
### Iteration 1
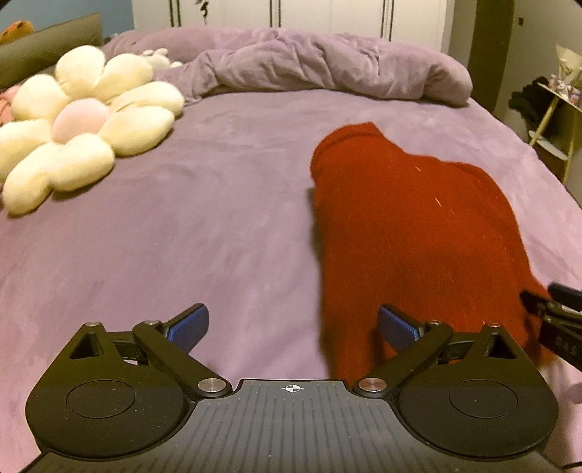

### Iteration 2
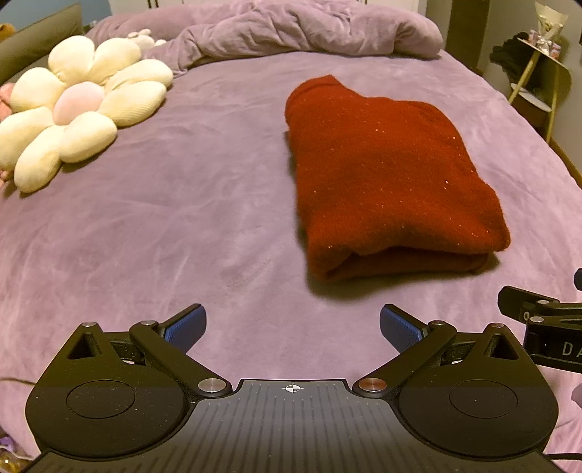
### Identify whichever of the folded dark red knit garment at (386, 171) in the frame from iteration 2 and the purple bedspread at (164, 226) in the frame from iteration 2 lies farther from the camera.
purple bedspread

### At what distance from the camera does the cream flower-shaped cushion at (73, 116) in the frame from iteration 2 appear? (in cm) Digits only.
47.4

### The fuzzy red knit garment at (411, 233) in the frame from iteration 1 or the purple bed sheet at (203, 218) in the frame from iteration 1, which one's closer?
fuzzy red knit garment

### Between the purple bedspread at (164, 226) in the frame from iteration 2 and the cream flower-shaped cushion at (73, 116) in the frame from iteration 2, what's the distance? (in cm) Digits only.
52.0

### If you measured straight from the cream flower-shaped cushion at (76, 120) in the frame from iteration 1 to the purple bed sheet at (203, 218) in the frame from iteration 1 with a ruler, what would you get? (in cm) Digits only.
49.0

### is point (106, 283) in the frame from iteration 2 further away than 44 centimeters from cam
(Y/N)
N

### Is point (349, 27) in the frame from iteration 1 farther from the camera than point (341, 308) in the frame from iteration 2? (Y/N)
Y

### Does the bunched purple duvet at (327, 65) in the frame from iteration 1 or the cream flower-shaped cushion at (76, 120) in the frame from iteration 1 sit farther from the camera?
bunched purple duvet

